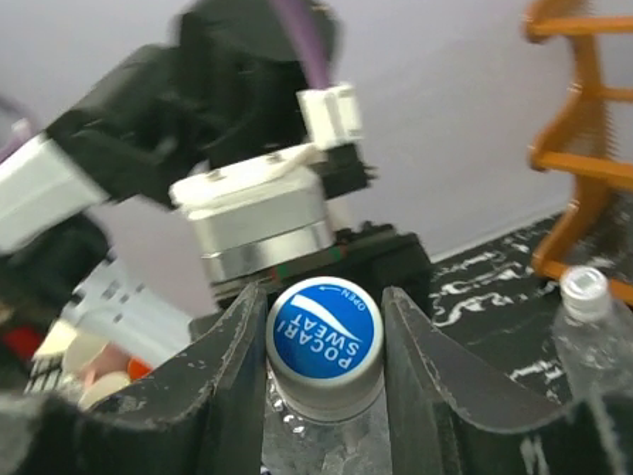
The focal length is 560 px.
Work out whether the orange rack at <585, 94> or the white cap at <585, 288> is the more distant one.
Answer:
The orange rack.
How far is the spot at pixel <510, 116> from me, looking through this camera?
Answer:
Approximately 0.723 meters.
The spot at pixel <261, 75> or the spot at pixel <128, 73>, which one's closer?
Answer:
The spot at pixel <261, 75>.
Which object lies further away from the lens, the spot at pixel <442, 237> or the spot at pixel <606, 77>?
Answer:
The spot at pixel <442, 237>.
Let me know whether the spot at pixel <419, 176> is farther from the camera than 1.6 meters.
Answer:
Nope.
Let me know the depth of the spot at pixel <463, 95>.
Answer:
Approximately 0.702 meters.
